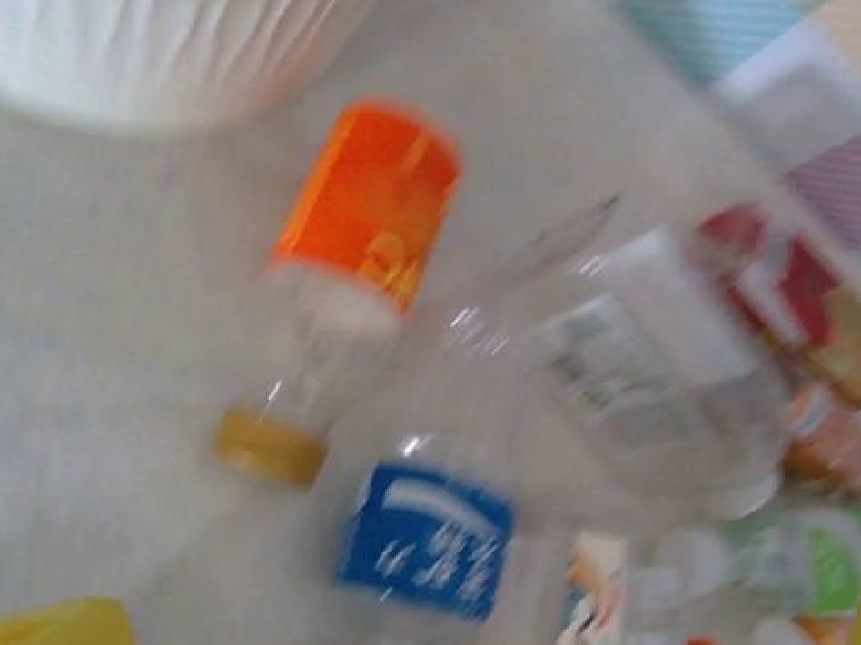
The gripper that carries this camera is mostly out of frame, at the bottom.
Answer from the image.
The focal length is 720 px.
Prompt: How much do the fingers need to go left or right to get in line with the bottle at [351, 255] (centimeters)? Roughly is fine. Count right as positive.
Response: -5

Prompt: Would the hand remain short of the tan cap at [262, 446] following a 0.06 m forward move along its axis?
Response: yes

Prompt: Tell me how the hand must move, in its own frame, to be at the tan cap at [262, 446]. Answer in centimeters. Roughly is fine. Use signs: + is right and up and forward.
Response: [-8, -6, 14]

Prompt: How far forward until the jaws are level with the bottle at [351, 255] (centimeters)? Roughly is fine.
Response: 18

